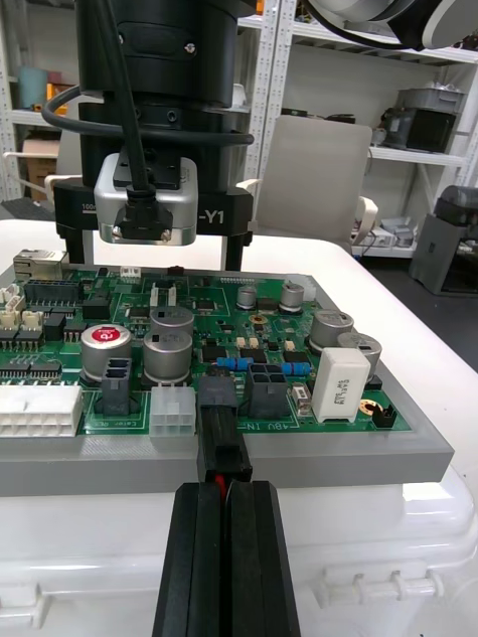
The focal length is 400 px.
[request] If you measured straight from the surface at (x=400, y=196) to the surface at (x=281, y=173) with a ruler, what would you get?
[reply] 1.73 meters
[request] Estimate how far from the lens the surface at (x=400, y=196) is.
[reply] 3.02 meters
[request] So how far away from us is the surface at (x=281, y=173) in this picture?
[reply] 1.69 meters
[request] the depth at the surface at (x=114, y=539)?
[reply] 0.13 meters
